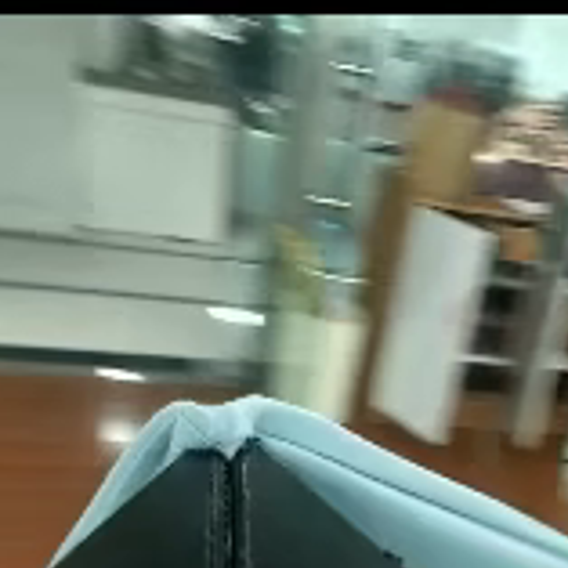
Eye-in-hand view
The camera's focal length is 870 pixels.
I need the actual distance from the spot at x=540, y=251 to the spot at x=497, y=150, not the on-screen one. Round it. 0.4 m
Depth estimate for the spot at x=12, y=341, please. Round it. 3.2 m
